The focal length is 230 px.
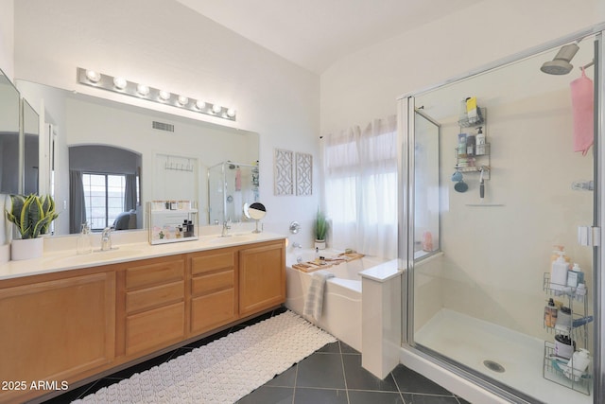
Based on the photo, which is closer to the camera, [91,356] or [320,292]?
[91,356]

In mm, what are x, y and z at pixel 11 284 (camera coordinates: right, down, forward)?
(-1531, 433, 1215)

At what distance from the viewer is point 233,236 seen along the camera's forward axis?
2588mm

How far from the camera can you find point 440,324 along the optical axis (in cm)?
204

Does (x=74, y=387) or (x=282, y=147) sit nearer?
(x=74, y=387)

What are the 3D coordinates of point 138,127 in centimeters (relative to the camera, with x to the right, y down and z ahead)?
(-148, -67, 208)

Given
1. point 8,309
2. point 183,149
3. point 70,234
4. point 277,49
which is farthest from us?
point 277,49

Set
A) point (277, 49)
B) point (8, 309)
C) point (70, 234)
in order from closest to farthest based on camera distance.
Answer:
1. point (8, 309)
2. point (70, 234)
3. point (277, 49)

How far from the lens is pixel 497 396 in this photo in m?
1.33

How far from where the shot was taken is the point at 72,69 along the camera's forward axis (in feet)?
5.98

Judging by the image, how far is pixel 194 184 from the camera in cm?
238

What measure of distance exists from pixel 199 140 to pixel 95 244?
4.26 ft

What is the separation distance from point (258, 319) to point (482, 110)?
2.90 metres

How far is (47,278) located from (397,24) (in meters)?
3.65

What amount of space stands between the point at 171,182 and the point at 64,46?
1248 millimetres

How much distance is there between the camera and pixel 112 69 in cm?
198

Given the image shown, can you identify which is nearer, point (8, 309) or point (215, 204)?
point (8, 309)

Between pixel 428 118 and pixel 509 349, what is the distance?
200cm

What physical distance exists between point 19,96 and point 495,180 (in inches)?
145

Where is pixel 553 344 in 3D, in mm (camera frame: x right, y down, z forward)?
(1829, 1040, 1682)

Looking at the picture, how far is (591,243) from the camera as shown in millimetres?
1151

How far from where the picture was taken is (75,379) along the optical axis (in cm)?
141

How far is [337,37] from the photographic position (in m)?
2.78
